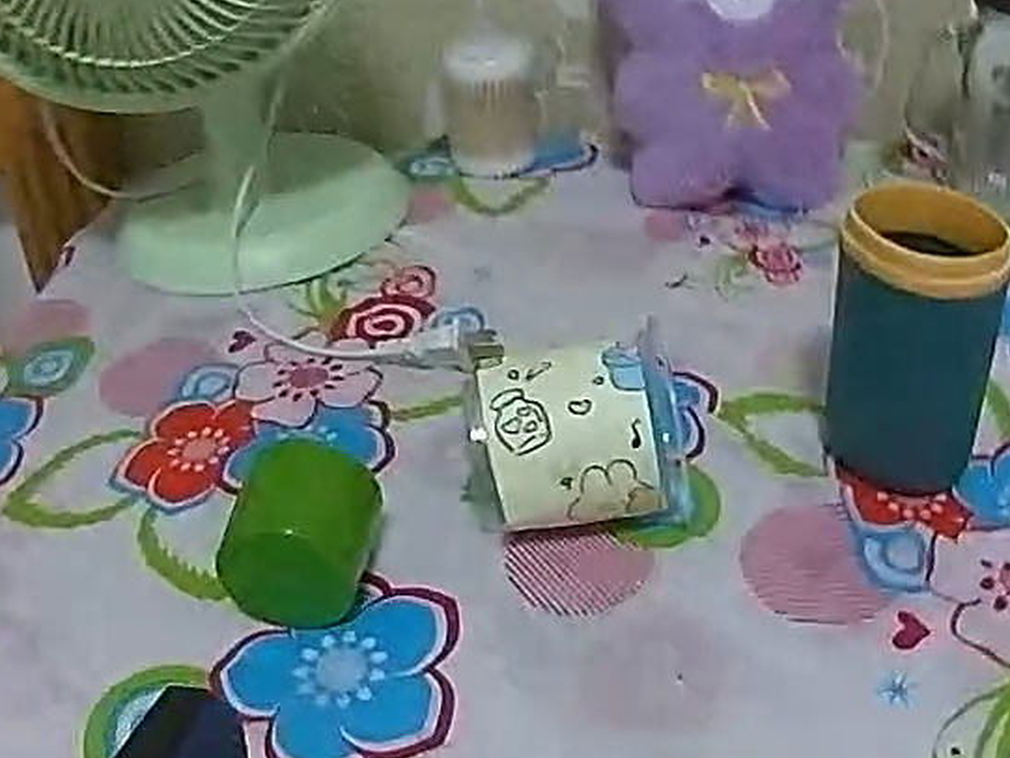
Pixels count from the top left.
Which way should the cup slide to reach the nearer side edge of the photo, right or left?

Right.

If the cup were knocked straight sideways toward the farther of the photo's left and right edges, which edge would it head for, left or right?

Left.

